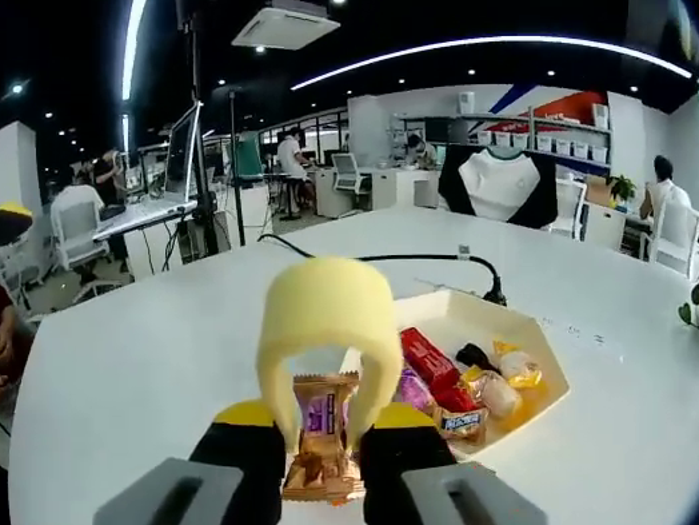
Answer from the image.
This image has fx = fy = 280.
Does the spot at pixel (172, 283) appear closer to the camera than the spot at pixel (458, 87) in this picture?
yes
Give me the depth of the spot at pixel (320, 195). I need it in m. Digits only.
4.195
Does the spot at pixel (523, 354) appear deeper in the image than the spot at pixel (222, 350)?
no
Can you tell me which is farther away, the spot at pixel (400, 394) or the spot at pixel (126, 143)?
spot at pixel (126, 143)
How far off is the spot at pixel (172, 283) from the spot at pixel (523, 354), in m? Digits only.
0.530
Quick check: how far is the spot at pixel (400, 394) from the spot at pixel (222, 350), in m? Digits only.
0.194
how far the spot at pixel (320, 195) from the spot at pixel (458, 87)
I need it in m. Digits only.
3.361
